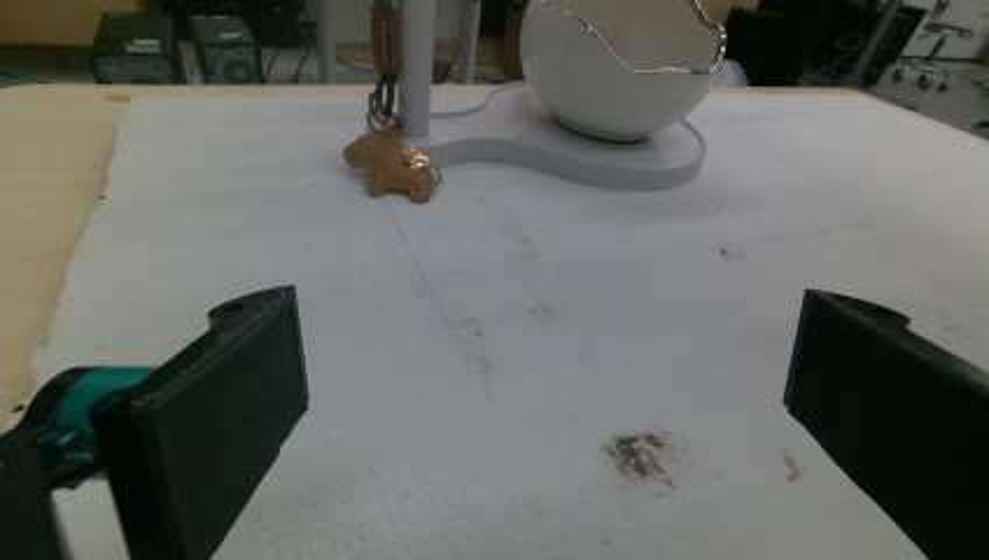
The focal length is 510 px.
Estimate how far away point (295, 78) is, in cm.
204.0
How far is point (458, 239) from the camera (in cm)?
25.8
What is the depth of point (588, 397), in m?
0.188
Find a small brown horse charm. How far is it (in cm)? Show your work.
Position in the image: (400, 171)
Edge pixels: (367, 187), (417, 152)
Size in the image = sqrt((417 - 367)^2 + (187 - 152)^2) = 61 px
Real size ≈ 3.6 cm
Distance from the camera = focal length * real size / size in the image = 510 * 3.6 / 61 = 30.1 cm
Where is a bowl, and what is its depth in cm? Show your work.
Position in the image: (588, 52)
Edge pixels: (525, 71), (714, 71)
Size in the image = 714 - 525 = 189 px
Real size ≈ 11.9 cm
Distance from the camera = focal length * real size / size in the image = 510 * 11.9 / 189 = 32.1 cm
